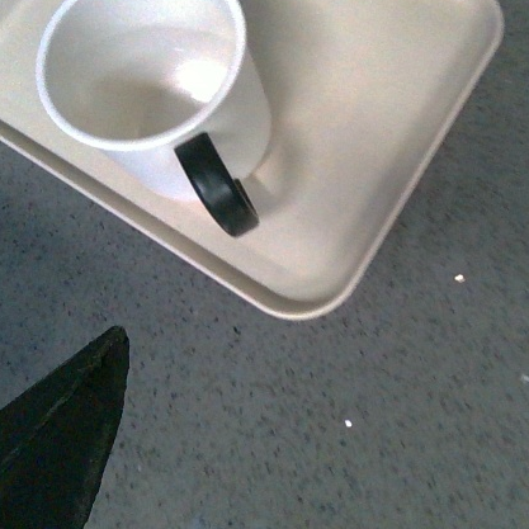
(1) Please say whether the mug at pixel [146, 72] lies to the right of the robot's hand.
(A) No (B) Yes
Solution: (A)
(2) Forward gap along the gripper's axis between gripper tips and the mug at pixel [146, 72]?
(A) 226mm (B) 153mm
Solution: (A)
